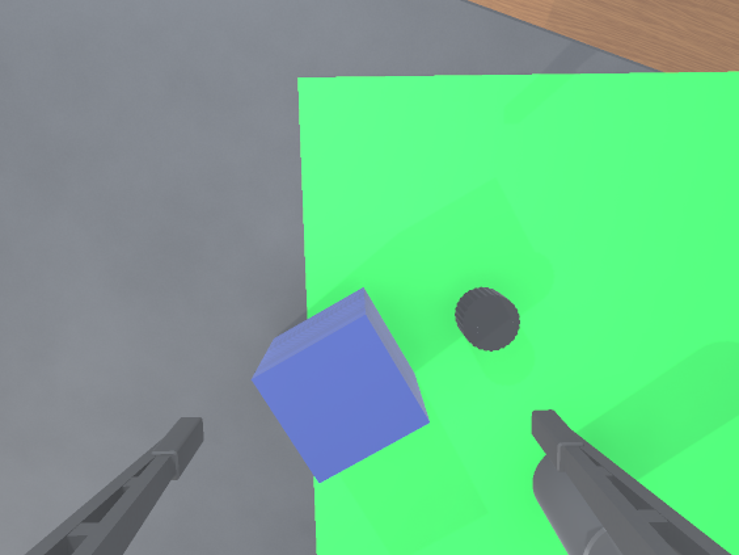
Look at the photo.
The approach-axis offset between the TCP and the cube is forty-five millimetres.
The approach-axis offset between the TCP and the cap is seventy-eight millimetres.
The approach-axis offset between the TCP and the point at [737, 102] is ninety-five millimetres.
